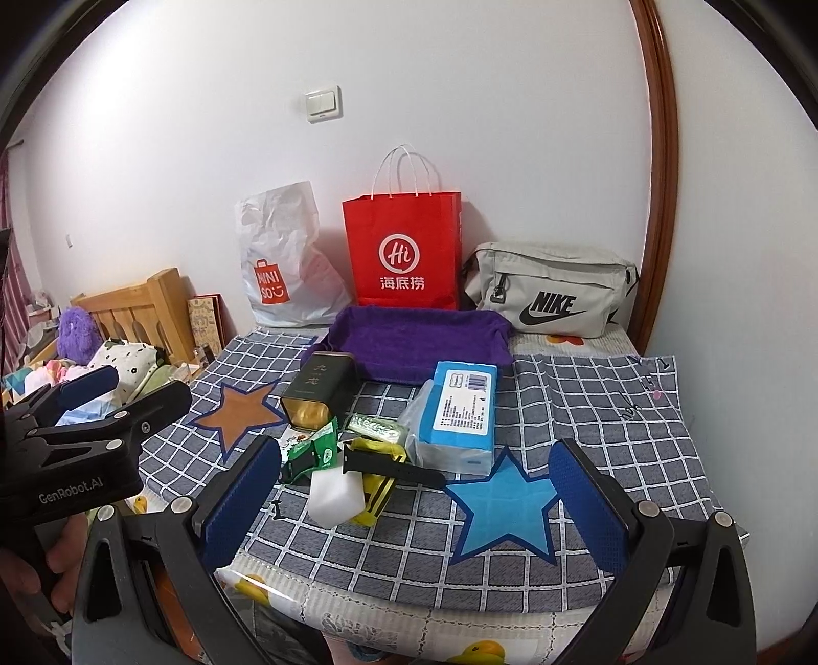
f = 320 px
<question>Jaw opening for the blue tissue pack at (455, 435)?</question>
<answer>Approx. 0.088 m.</answer>
<question>Distance between the blue tissue pack at (455, 435) and the red paper bag at (404, 239) please</question>
<answer>Approx. 0.414 m.</answer>
